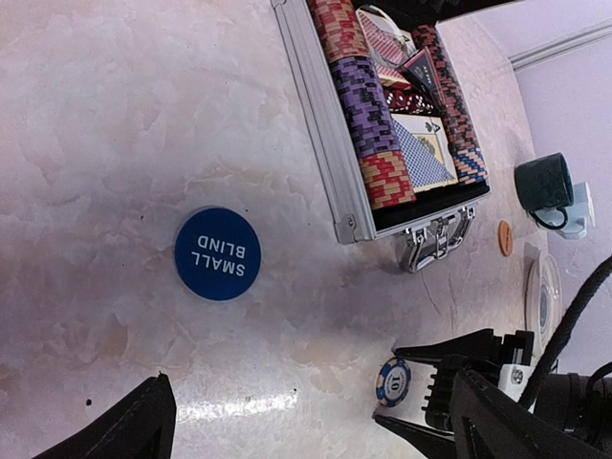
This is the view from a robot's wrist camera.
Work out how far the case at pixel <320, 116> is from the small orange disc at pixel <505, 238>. The distance is about 33.3 centimetres.
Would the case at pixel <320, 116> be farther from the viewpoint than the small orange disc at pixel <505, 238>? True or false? false
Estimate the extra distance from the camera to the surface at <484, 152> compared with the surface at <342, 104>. Close to 20.2 centimetres.
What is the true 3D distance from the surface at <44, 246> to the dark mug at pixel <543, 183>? Approximately 58.5 centimetres.
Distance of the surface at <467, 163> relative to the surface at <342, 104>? I get 15.4 centimetres.
